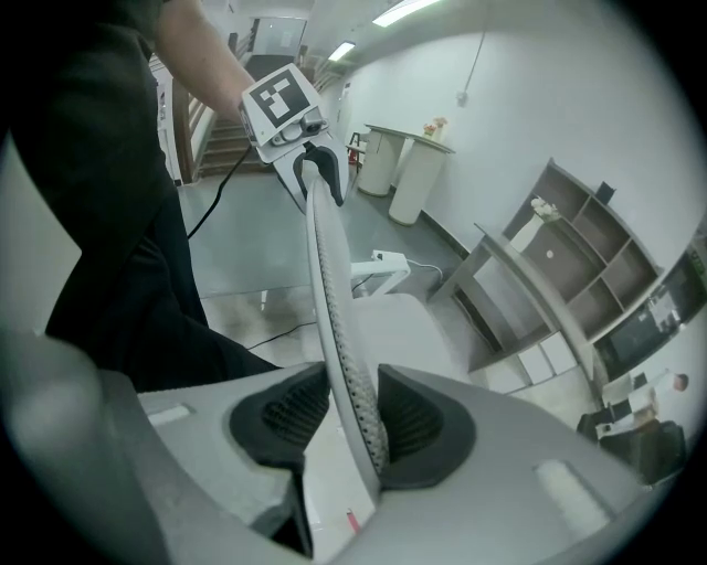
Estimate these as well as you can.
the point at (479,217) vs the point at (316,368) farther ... the point at (479,217)
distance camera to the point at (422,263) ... 1.19 metres
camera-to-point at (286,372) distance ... 0.09 metres
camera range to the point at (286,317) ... 0.84 metres
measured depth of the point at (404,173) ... 1.27 metres
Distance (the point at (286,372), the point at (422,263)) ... 1.25 metres
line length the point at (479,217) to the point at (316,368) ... 1.63 metres
